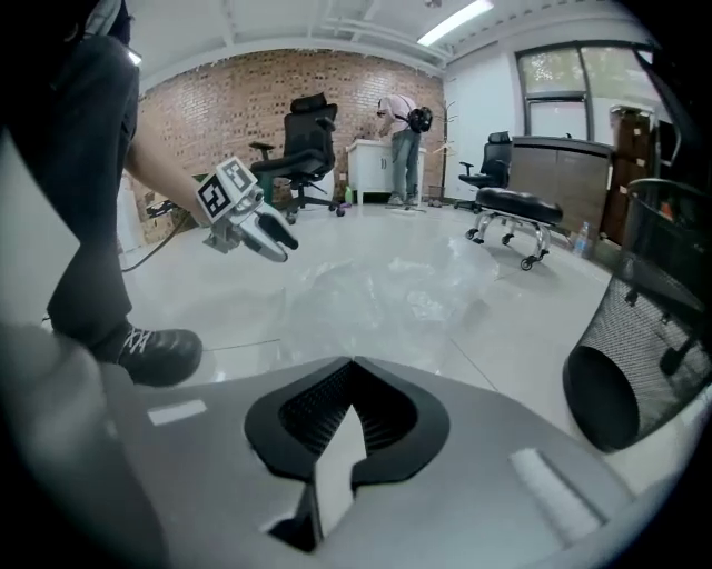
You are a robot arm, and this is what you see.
Judging by eye, point (x=442, y=190) is 2.03 metres from the camera.
Depth comparison of point (x=493, y=161) and point (x=241, y=309): the farther is point (x=493, y=161).
Relative to the camera, point (x=354, y=213) sits at a depth of 1.34 metres.
The camera sees point (x=389, y=160) at a depth of 1.86 metres.
Taking depth into account, point (x=493, y=161) and point (x=241, y=309) are 2.84 metres apart.
In this image, the depth of point (x=417, y=257) is roughly 0.51 metres.
The distance between the lens and point (x=200, y=301) is 0.31 metres.
